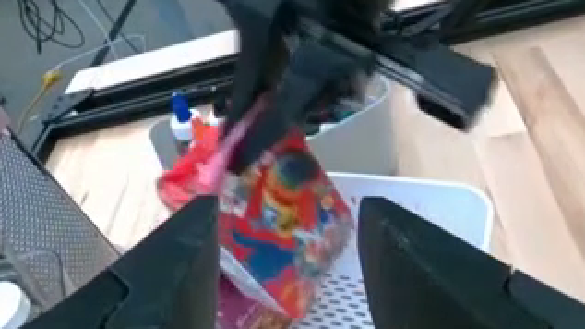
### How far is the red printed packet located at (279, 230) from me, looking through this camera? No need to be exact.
13 inches

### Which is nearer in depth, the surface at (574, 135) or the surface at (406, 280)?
the surface at (406, 280)

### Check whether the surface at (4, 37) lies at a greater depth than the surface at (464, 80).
yes

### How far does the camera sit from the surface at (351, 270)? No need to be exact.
17 inches

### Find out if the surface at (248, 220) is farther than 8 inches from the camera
yes

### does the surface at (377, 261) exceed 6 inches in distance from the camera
no

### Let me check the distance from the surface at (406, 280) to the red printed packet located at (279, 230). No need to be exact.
9 inches

